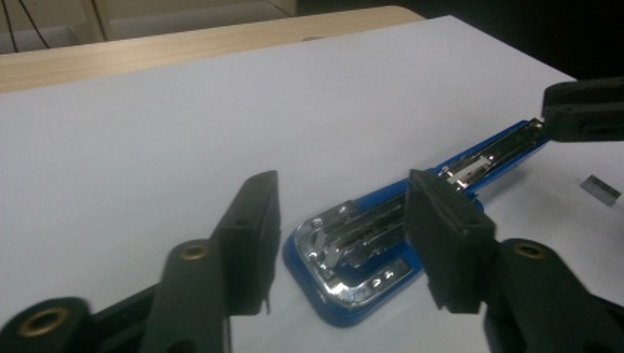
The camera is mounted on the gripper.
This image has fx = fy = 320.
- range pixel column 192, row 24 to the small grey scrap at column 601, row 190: 1.520 m.
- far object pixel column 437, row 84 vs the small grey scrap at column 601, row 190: Pixel column 437, row 84.
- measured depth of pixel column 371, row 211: 0.168 m.
